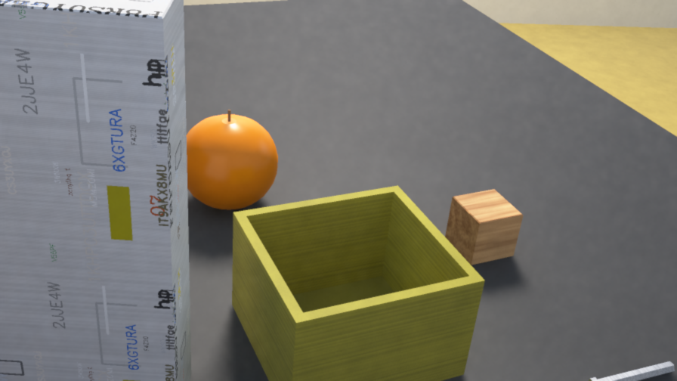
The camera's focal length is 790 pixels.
1. How far does the camera sit from the bin at (347, 269) (cm)?
59.9 cm
2. what is distance of the point at (656, 368) to the camera
(in cm)
54.7 cm
3. Does the point at (329, 344) fall at a range of less than 30 cm from the camera? Yes or no?
no
4. Between the block at (483, 226) and the point at (321, 26), which is at greater depth?
the point at (321, 26)
5. how much deeper in the frame is the point at (194, 190) than the point at (2, 263)
(in cm)
25.0 cm
6. Looking at this photo, what's the depth of the point at (162, 346) (cm)?
43.5 cm
7. How far away from the viewer does the point at (243, 198) sit (cm)?
65.6 cm
